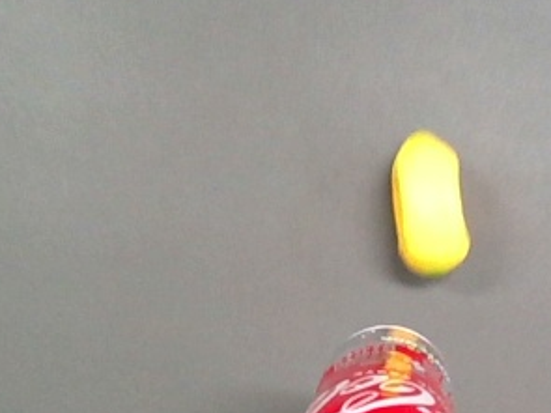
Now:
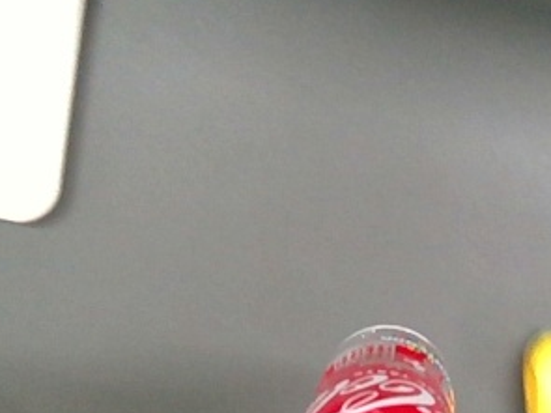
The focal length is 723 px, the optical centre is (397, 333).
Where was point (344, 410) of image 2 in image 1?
moved
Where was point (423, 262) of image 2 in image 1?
[248, 55]
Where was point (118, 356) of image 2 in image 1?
out of view
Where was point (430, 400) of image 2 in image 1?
moved
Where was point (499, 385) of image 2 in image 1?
[363, 216]
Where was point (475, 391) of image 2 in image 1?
[331, 226]
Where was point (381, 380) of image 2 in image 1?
moved
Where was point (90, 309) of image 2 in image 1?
out of view
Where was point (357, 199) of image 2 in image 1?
out of view
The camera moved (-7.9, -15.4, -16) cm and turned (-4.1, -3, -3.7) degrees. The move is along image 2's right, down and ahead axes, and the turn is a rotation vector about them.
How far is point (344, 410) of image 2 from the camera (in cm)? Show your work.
Match in image 1: it moved, so can't triangulate
Estimated depth ≈ 18.7 cm
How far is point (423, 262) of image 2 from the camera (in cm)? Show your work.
Match in image 1: (248, 55)
Lens distortion: small
With the camera's turn undone = (248, 55) rotated by (4.1, 3, 3.7) degrees = (303, -11)
Parallax in y = -11 - 262 = -273 px
Pixels from centre = -11 - 333 = -344 px
Depth = (focal length * move down - pixels from centre * move ahead) / parallax = (723 * (-15.4) - (-344) * (-16)) / (-273) = (-11134.2 - 5504) / (-273) = -16638.2 / (-273) = 60.9 cm
